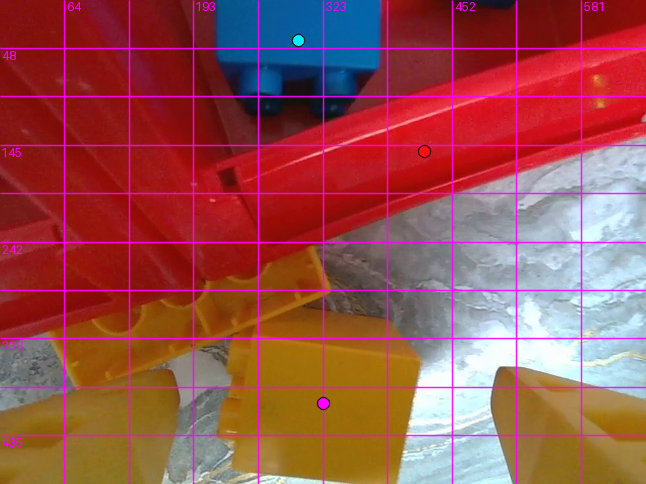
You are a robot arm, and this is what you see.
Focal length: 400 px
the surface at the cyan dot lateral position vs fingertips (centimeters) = left 0.7
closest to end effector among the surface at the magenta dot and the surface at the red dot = surface at the magenta dot
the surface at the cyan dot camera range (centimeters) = 7.6
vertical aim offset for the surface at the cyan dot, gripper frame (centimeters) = up 7.4
